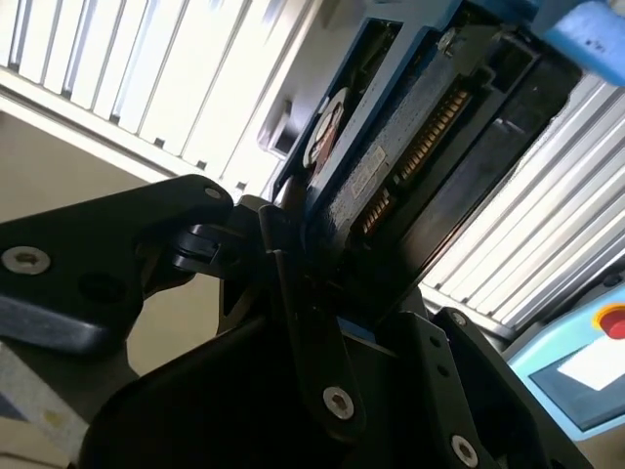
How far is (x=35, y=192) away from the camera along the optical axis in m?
0.362

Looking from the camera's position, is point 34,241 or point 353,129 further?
point 353,129

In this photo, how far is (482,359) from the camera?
0.102 m

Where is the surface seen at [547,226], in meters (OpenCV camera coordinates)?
(0.237, -0.012, 0.387)

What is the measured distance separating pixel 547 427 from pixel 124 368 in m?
0.090

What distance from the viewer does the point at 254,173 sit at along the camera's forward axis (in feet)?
1.162

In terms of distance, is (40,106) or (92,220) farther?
(40,106)

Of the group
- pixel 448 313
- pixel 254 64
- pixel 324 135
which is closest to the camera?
pixel 448 313

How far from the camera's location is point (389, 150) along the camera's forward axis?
10.1cm

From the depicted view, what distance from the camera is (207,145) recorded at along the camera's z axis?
0.340 meters

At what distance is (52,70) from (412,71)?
1.065ft

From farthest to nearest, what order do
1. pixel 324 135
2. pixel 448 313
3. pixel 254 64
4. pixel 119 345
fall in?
pixel 254 64 > pixel 324 135 > pixel 448 313 > pixel 119 345

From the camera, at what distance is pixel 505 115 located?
8.2cm

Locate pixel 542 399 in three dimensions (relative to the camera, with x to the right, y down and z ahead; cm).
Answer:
(27.9, 19.6, 46.4)

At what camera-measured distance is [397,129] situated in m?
0.101

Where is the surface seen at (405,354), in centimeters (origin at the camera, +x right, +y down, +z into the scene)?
(2.2, 2.8, 9.2)

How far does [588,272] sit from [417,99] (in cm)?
42.8

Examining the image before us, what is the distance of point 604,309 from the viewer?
391 millimetres

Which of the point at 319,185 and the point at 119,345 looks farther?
the point at 319,185

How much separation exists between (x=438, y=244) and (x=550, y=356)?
42.3 cm

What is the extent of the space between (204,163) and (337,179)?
10.06 inches

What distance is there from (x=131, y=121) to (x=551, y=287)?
46.1 centimetres

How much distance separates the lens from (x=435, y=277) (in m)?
0.418
